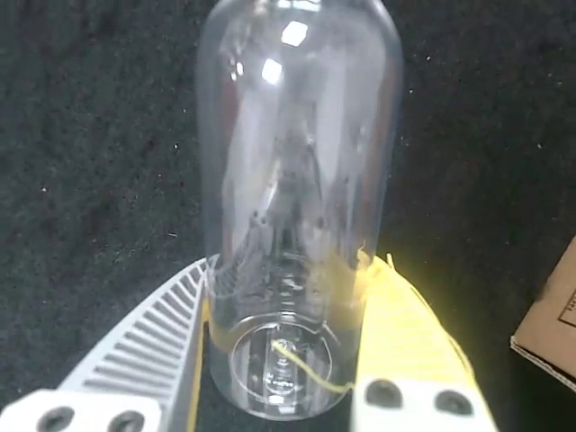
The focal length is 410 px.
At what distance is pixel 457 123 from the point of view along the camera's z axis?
145 mm

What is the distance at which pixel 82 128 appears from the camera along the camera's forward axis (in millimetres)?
143

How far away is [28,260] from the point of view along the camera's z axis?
143 mm

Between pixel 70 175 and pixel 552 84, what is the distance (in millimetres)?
173

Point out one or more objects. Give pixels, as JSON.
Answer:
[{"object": "clear bottle", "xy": [297, 161]}]

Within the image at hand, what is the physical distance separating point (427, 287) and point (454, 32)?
3.56 inches

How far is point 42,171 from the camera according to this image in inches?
5.63

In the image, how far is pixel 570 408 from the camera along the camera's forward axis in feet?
0.478

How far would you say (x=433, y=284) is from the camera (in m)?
0.145

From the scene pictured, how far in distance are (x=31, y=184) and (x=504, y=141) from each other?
6.56 inches

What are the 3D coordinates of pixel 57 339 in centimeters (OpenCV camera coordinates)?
(-7.7, 4.5, 14.3)

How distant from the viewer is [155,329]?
114 mm

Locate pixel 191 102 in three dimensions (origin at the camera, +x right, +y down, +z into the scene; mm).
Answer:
(-31, -38, 143)

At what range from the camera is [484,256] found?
14.5 centimetres

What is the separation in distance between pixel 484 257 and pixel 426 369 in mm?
62
